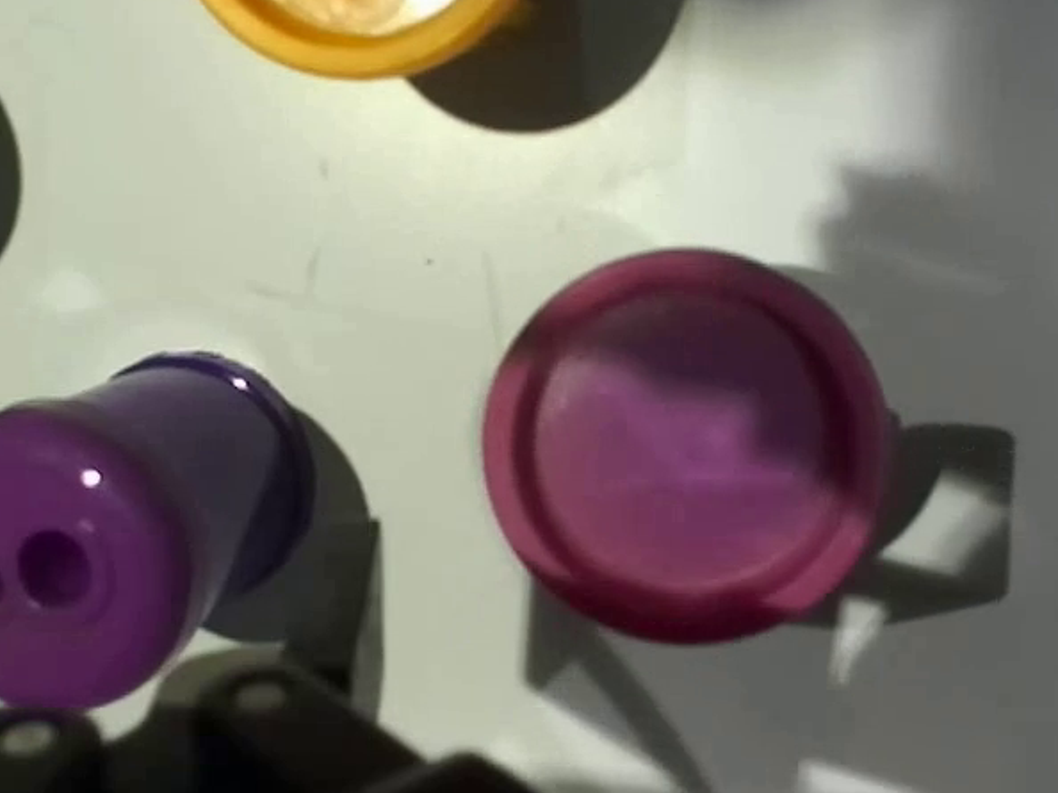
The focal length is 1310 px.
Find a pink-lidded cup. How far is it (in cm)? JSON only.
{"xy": [690, 442], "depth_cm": 16.7}
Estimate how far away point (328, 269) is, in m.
0.227
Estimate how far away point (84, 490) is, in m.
0.181
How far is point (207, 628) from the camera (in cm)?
24.5
